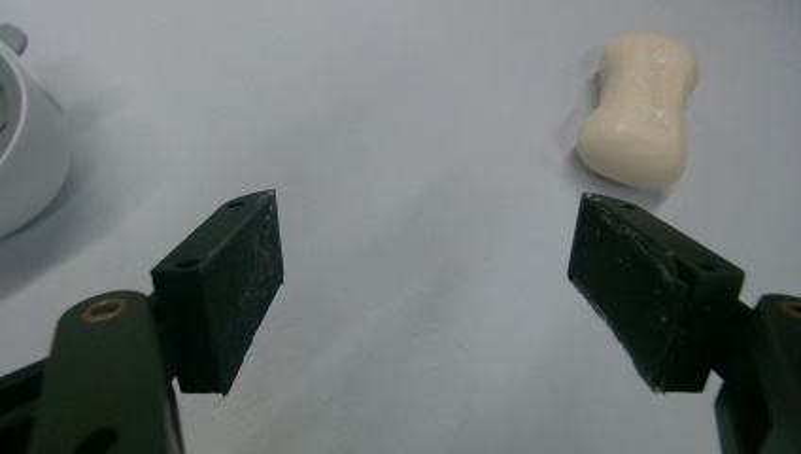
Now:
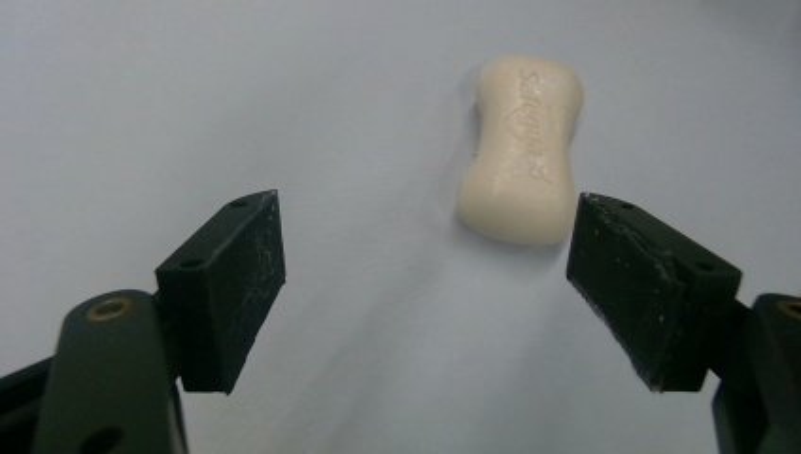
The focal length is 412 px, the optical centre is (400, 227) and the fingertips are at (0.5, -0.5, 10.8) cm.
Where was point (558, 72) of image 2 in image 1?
[681, 48]
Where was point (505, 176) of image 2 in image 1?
[629, 118]
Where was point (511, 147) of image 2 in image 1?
[635, 98]
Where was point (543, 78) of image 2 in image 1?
[668, 50]
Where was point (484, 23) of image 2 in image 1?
[608, 13]
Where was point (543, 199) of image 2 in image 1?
[661, 142]
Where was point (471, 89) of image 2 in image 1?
[593, 61]
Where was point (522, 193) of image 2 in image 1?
[643, 134]
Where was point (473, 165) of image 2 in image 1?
[596, 112]
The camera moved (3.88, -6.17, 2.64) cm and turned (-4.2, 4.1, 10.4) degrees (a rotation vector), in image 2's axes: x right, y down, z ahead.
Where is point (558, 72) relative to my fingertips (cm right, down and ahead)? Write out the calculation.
Match in image 1: (681, 48)
Lens distortion: small
Corrected for the turn = (681, 48) rotated by (4.2, -4.1, -10.4) degrees = (611, -26)
Shift in y = -26 - 72 = -98 px
Pixels from centre = -26 - 227 = -253 px
Depth = (focal length × move down - pixels from centre × move ahead) / shift = (412 × (-6.17) - (-253) × 2.64) / (-98) = (-2542.04 - (-667.92)) / (-98) = -1874.12 / (-98) = 19.1 cm
Right of the camera = (x - centre x) × depth / focal length = (558 - 400) × 19.1 / 412 = 7.3 cm
Down from the camera = (y - centre y) × depth / focal length = (72 - 227) × 19.1 / 412 = -7.2 cm
From the fingertips = (right, down, depth) - fingertips = (7.3, -7.2, 19.1) - (0.5, -0.5, 10.8) = (6.8, -6.7, 8.3) cm
If I closed now, would that point be between the fingertips? no
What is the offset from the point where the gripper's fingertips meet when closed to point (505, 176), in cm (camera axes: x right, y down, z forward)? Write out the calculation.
Match in image 1: (629, 118)
Lens distortion: small
Corrected for the turn = (629, 118) rotated by (4.2, -4.1, -10.4) degrees = (572, 53)
Shift in y = 53 - 176 = -123 px
Pixels from centre = 53 - 227 = -174 px
Depth = (focal length × move down - pixels from centre × move ahead) / shift = (412 × (-6.17) - (-174) × 2.64) / (-123) = (-2542.04 - (-459.36)) / (-123) = -2082.68 / (-123) = 16.9 cm
Right of the camera = (x - centre x) × depth / focal length = (505 - 400) × 16.9 / 412 = 4.3 cm
Down from the camera = (y - centre y) × depth / focal length = (176 - 227) × 16.9 / 412 = -2.1 cm
From the fingertips = (right, down, depth) - fingertips = (4.3, -2.1, 16.9) - (0.5, -0.5, 10.8) = (3.8, -1.6, 6.1) cm
If I closed now, would that point be between the fingertips? no
